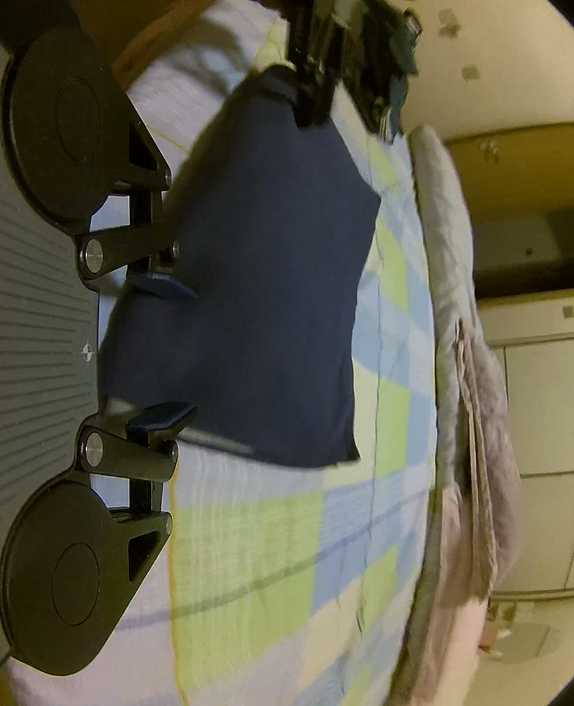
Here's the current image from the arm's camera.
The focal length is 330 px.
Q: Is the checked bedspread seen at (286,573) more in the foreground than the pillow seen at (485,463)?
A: yes
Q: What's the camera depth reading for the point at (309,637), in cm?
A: 26.3
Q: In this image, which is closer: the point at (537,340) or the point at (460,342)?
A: point at (460,342)
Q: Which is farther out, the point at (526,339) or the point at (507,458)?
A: point at (526,339)
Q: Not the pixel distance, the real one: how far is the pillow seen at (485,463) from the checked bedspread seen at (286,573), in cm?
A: 67.1
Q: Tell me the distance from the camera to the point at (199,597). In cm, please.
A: 16.8
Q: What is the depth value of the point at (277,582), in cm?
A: 22.8
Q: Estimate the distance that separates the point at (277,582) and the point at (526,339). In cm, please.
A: 240.6
